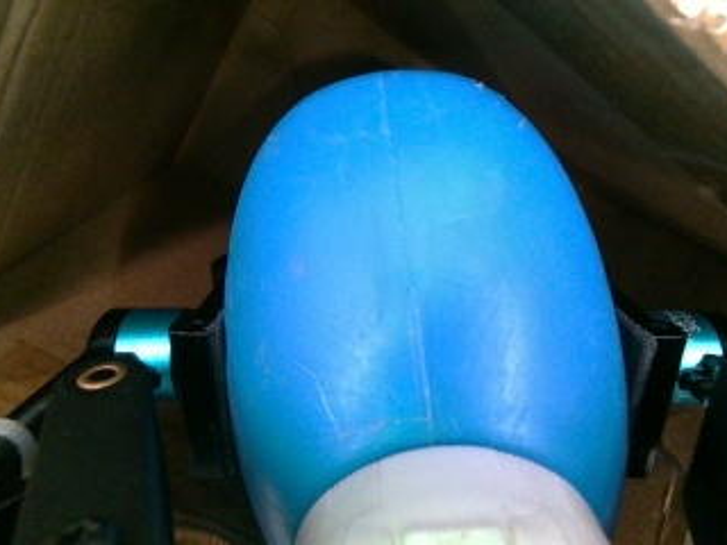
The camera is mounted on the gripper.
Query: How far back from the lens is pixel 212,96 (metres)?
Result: roughly 0.190 metres
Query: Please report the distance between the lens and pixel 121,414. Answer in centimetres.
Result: roughly 6.4 centimetres
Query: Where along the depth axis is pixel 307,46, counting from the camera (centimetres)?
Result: roughly 18.5 centimetres
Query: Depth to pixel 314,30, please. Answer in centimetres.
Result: roughly 18.3 centimetres
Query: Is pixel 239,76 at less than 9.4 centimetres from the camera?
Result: no
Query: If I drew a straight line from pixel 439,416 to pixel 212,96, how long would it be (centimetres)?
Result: roughly 16.9 centimetres
